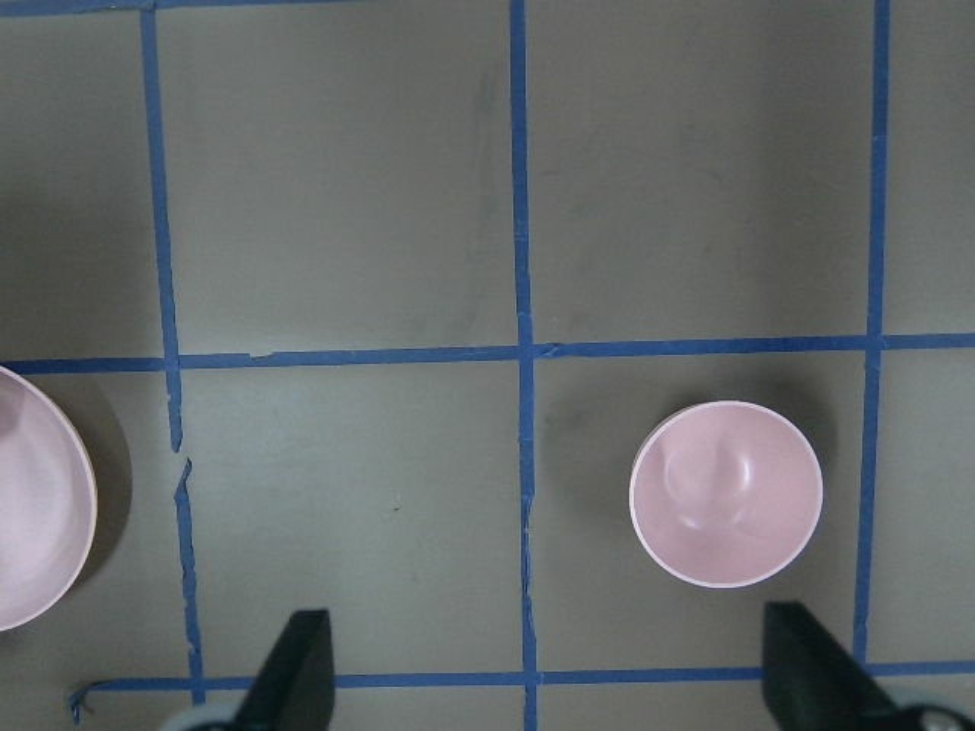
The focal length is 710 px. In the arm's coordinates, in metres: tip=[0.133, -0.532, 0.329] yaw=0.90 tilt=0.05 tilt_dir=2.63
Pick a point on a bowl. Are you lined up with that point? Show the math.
Bowl: at (725, 480)
Going straight down, the gripper lands at: (516, 424)
Offset right in the image ≈ 0.143 m
Offset up in the image ≈ -0.042 m
Image right, in the arm's axes = (cos(yaw), sin(yaw)) = (cos(0.90), sin(0.90)) = (0.622, 0.783)
Image up, in the arm's axes = (-sin(yaw), cos(yaw)) = (-0.783, 0.622)
Move = offset right * image right + offset up * image up = 0.143 * (0.622, 0.783) + (-0.042) * (-0.783, 0.622) = (0.122, 0.086) m
Target = tip + move = (0.133, -0.532) + (0.122, 0.086) = (0.255, -0.446) m
Distance to move = sqrt(0.122^2 + 0.086^2) = 0.149 m
Lined up (within 0.02 m)? 0.149 >= 0.02, so no
